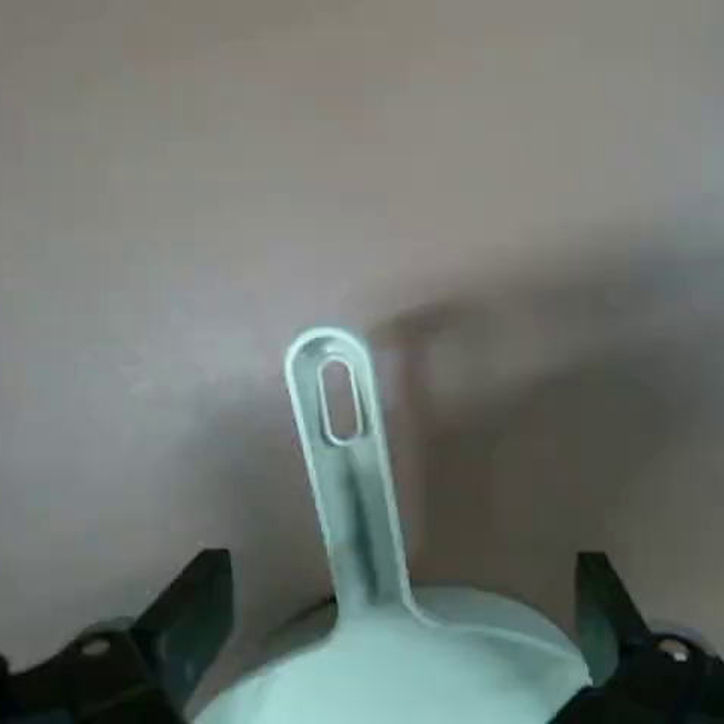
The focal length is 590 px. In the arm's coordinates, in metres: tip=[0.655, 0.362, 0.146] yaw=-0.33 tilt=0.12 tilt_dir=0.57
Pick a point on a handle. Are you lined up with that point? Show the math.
Handle: pixel (350, 475)
Spot straight below the gripper: (406, 460)
Error right in the picture ≈ -0.023 m
Error up in the picture ≈ 0.007 m, after correcting for the viewing angle (in raw pixels, the point is below the landing spot)
Picture right, in the arm's axes = (cos(yaw), sin(yaw)) = (cos(-0.33), sin(-0.33)) = (0.946, -0.324)
Picture up, in the arm's axes = (-sin(yaw), cos(yaw)) = (0.324, 0.946)
Move = error right * picture right + error up * picture up = -0.023 * (0.946, -0.324) + 0.007 * (0.324, 0.946) = (-0.019, 0.014) m
Goal = tip + move = (0.655, 0.362) + (-0.019, 0.014) = (0.636, 0.376) m
Length of the move = sqrt((-0.019)^2 + 0.014^2) = 0.024 m
Lined up (within 0.02 m)? 0.024 >= 0.02, so no
